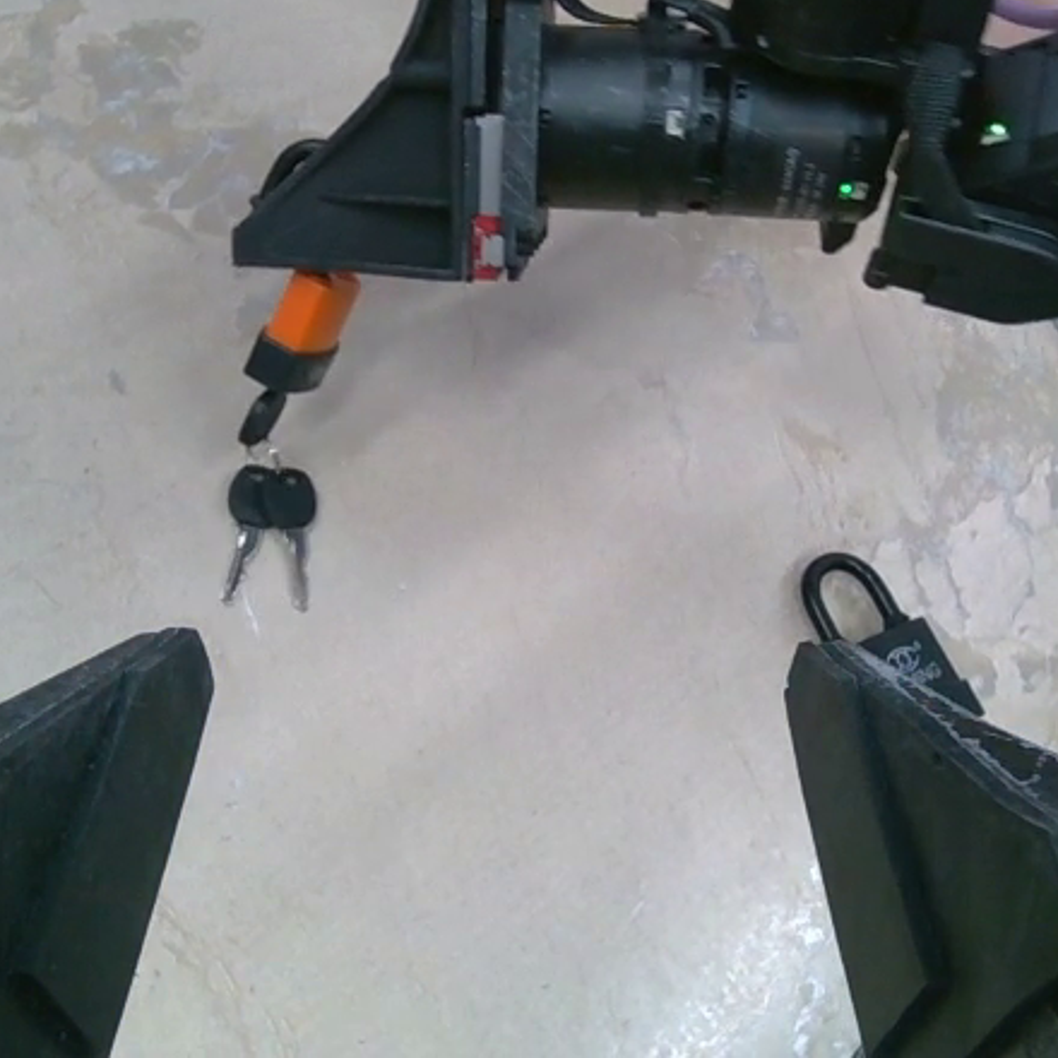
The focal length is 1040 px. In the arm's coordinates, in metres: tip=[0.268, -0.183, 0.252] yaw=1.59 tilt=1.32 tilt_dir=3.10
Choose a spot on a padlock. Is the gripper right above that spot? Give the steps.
Padlock: at (912, 631)
Where the gripper would land: (340, 867)
Error right in the picture ≈ 0.227 m
Error up in the picture ≈ 0.101 m
Picture right, in the arm's axes = (cos(yaw), sin(yaw)) = (cos(1.59), sin(1.59)) = (-0.019, 1.000)
Picture up, in the arm's axes = (-sin(yaw), cos(yaw)) = (-1.000, -0.019)
Move = error right * picture right + error up * picture up = 0.227 * (-0.019, 1.000) + 0.101 * (-1.000, -0.019) = (-0.105, 0.225) m
Target = tip + move = (0.268, -0.183) + (-0.105, 0.225) = (0.163, 0.042) m
Distance to move = sqrt((-0.105)^2 + 0.225^2) = 0.248 m
Lined up (within 0.02 m)? 0.248 >= 0.02, so no
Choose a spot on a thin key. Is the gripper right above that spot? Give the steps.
Thin key: at (253, 479)
Where the gripper would land: (340, 867)
Error right in the picture ≈ -0.047 m
Error up in the picture ≈ 0.138 m
Picture right, in the arm's axes = (cos(yaw), sin(yaw)) = (cos(1.59), sin(1.59)) = (-0.019, 1.000)
Picture up, in the arm's axes = (-sin(yaw), cos(yaw)) = (-1.000, -0.019)
Move = error right * picture right + error up * picture up = -0.047 * (-0.019, 1.000) + 0.138 * (-1.000, -0.019) = (-0.137, -0.050) m
Target = tip + move = (0.268, -0.183) + (-0.137, -0.050) = (0.131, -0.233) m
Distance to move = sqrt((-0.137)^2 + (-0.050)^2) = 0.146 m
Lined up (within 0.02 m)? 0.146 >= 0.02, so no
